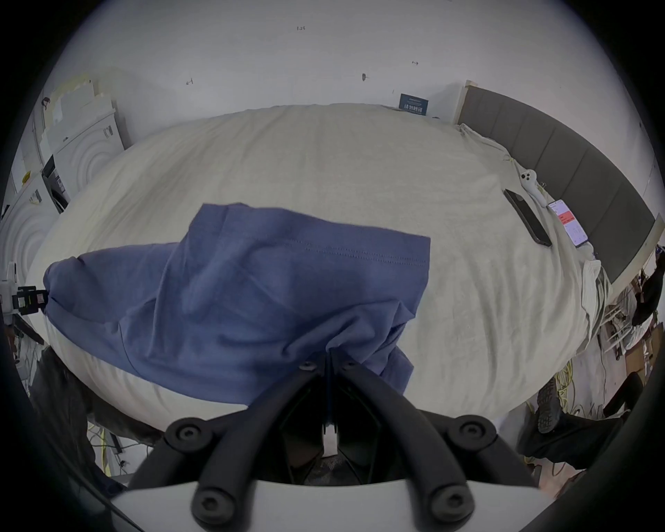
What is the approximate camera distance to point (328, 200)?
23.5 cm

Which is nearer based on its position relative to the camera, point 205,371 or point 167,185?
point 205,371

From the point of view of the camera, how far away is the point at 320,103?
82.2 centimetres

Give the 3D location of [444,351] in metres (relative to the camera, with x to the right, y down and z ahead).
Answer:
(0.095, 0.072, 0.140)

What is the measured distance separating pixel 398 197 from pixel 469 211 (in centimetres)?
12.6

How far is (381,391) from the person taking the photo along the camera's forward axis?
2.50 inches

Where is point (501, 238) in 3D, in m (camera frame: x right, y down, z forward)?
(0.261, -0.044, 0.230)

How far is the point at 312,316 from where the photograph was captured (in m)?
0.144

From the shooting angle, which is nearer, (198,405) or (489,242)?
(198,405)

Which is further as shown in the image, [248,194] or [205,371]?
[248,194]

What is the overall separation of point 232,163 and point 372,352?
1.166 ft

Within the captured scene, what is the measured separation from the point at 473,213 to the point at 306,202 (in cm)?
25.7

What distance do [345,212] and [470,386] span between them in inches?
8.71

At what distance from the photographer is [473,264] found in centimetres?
19.3

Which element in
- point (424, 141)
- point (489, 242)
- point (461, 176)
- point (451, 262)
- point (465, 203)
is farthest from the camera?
point (424, 141)

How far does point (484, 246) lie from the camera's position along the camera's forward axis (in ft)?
0.699

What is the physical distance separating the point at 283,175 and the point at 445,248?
0.241 metres

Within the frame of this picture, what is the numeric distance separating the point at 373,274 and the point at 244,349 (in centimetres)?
11.9

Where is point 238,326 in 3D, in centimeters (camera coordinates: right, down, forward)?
(-7.1, 4.5, 13.2)

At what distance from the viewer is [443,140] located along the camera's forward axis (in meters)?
0.462

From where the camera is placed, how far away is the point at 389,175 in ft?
0.943

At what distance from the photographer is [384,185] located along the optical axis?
10.51 inches

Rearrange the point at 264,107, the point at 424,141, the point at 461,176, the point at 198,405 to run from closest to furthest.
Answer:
1. the point at 198,405
2. the point at 461,176
3. the point at 424,141
4. the point at 264,107
